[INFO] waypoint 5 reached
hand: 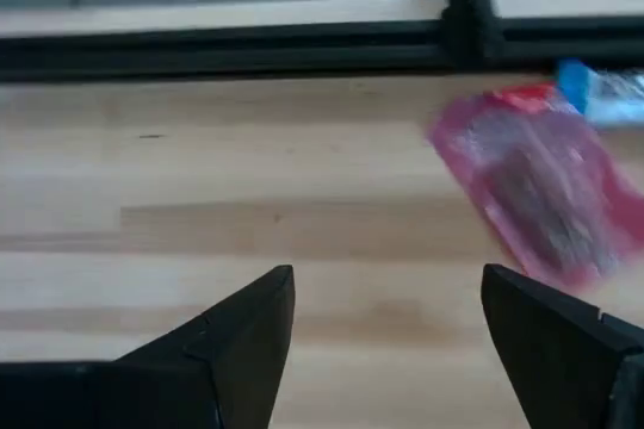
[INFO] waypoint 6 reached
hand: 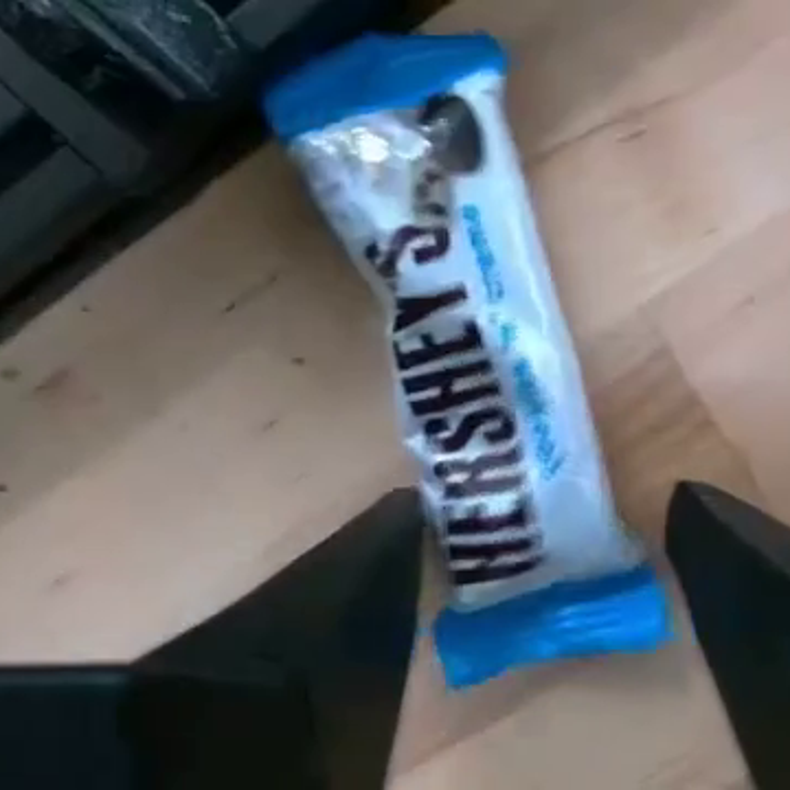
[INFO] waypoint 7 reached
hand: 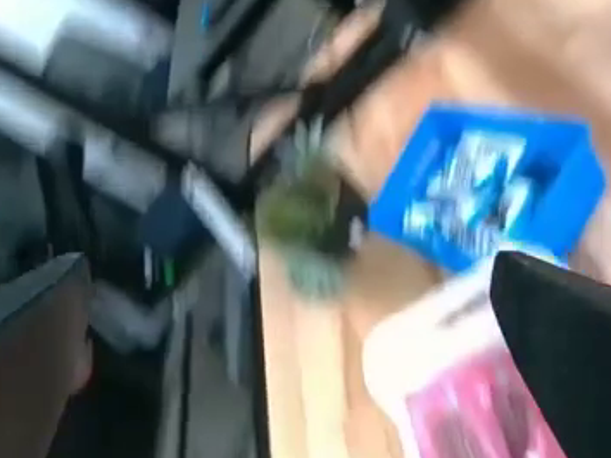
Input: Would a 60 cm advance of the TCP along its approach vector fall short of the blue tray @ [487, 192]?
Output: no
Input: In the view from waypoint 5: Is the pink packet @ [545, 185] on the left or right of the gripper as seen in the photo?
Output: right
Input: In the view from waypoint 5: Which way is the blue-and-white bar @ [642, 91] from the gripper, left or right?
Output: right
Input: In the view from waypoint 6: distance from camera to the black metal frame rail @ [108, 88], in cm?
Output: 9.1
